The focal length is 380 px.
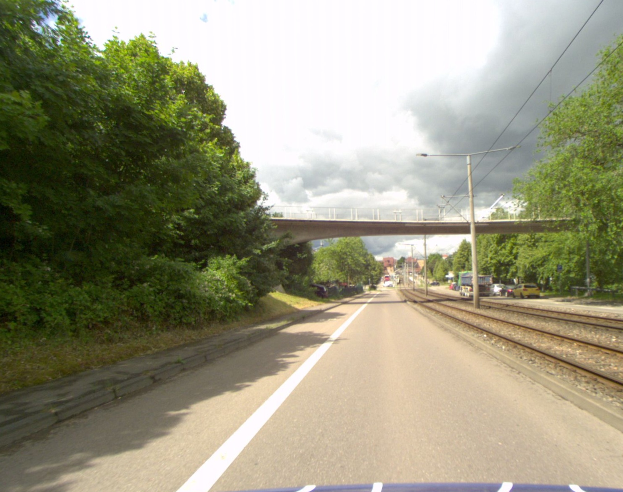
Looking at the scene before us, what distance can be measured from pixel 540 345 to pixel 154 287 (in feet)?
35.4

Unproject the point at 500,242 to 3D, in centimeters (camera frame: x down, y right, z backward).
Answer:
(-74, 2715, -5122)

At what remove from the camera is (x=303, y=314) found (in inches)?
896

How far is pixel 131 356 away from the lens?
932cm

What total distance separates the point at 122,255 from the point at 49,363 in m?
2.89

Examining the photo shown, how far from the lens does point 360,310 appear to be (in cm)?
2648

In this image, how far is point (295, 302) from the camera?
29.5 metres

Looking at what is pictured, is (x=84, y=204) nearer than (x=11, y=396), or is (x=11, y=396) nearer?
(x=11, y=396)

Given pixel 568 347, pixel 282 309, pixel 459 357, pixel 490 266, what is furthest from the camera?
pixel 490 266

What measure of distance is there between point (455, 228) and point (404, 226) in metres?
4.72

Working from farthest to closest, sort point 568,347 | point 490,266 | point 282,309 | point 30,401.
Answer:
point 490,266, point 282,309, point 568,347, point 30,401

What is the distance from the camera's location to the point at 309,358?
9.32m

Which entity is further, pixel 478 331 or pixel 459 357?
pixel 478 331

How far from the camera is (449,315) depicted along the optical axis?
20.9 metres

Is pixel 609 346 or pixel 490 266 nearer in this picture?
pixel 609 346

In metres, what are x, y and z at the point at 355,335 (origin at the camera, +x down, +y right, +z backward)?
(3.16, 1.63, -13.23)

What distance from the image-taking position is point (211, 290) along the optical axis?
14.4 metres

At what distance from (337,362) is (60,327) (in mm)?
5554

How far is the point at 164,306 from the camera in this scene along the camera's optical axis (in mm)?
11262

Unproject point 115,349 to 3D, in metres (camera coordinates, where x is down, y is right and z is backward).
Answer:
(2.45, -4.41, -9.61)

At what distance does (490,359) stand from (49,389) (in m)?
8.19

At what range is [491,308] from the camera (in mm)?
22663

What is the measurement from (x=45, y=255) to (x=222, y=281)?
5380 millimetres
